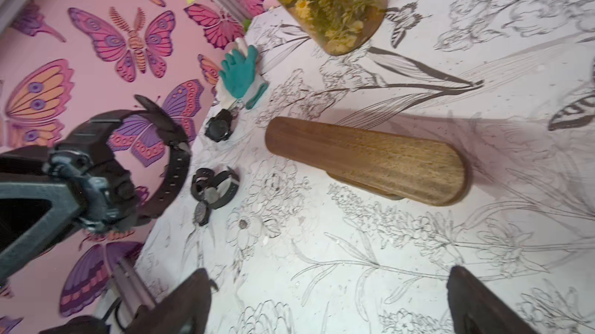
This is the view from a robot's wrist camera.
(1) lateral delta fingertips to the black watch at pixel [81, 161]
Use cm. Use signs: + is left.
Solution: 13.6
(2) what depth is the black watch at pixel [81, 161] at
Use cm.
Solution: 13.8
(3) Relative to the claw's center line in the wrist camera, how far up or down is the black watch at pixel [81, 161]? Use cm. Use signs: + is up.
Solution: 1.6
